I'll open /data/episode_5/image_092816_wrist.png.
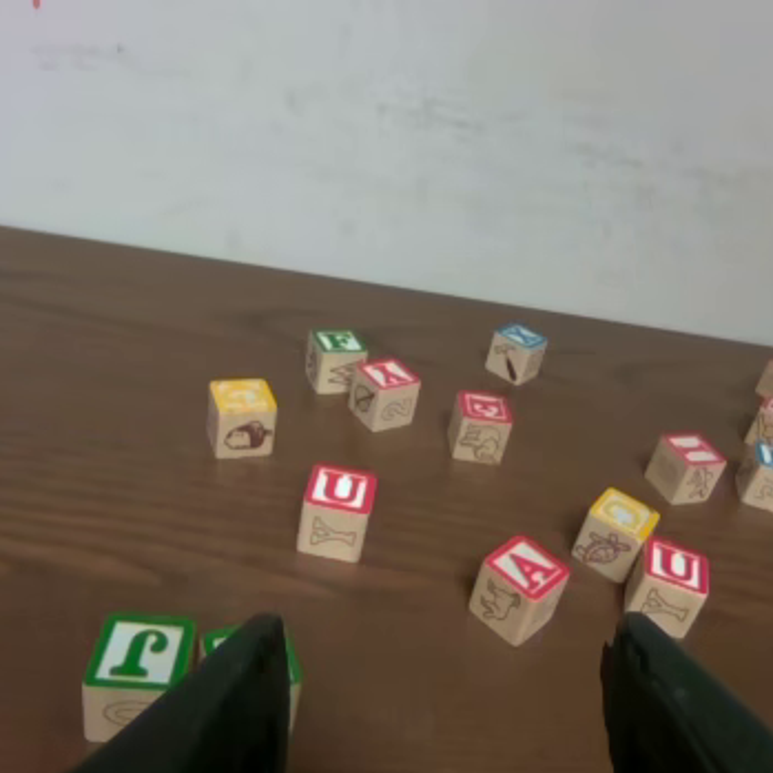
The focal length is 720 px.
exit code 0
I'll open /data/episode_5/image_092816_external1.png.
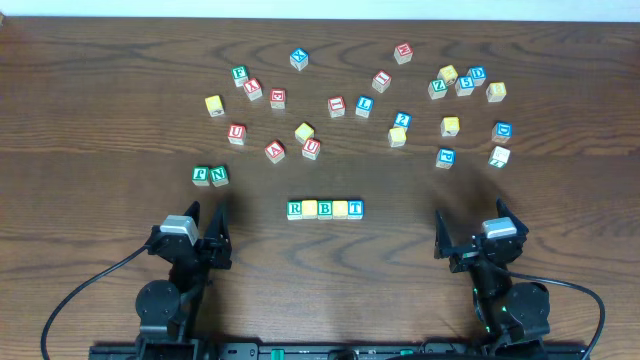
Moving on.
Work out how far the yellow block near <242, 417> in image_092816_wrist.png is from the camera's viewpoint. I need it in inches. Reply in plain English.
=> The camera sees the yellow block near <242, 417> in image_092816_wrist.png at a depth of 14.7 in.
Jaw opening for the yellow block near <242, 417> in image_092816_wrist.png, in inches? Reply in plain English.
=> To grasp the yellow block near <242, 417> in image_092816_wrist.png, the gripper must open about 1.3 in.
